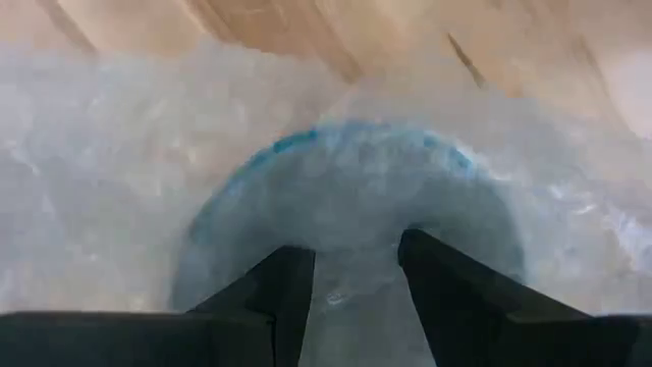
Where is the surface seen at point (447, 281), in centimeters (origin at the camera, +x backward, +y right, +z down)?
(-7.7, 2.8, 2.2)

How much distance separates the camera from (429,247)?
0.09 meters

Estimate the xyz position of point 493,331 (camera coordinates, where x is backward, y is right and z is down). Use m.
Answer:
(-0.060, 0.031, 0.027)

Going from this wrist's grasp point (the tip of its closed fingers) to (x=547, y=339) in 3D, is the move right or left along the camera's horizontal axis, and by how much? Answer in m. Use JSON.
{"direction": "right", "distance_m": 0.022}

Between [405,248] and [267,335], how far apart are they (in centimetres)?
6.2

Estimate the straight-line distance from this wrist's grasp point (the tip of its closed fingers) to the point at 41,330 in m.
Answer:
0.09

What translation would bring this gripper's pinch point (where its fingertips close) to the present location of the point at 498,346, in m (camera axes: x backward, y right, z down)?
(0.051, 0.020, 0.010)

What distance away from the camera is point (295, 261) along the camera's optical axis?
80mm

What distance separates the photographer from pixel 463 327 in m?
0.07

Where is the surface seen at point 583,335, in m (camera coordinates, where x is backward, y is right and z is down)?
(-0.042, 0.033, 0.019)

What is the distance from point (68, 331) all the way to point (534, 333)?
61 millimetres

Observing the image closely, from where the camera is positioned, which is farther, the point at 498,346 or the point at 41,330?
the point at 498,346

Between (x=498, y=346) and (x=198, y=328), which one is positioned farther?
(x=498, y=346)

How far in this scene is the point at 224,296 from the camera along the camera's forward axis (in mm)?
63

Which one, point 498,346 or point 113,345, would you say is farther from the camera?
point 498,346

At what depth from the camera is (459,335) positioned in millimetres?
72

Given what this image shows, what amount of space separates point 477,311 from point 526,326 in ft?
0.04

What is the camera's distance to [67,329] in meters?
0.03

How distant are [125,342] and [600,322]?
0.05 metres

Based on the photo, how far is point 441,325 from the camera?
8.0 centimetres

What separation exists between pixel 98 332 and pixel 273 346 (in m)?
0.03

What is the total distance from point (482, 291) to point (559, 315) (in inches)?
0.53

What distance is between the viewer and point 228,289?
0.07 m

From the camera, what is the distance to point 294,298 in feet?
0.24
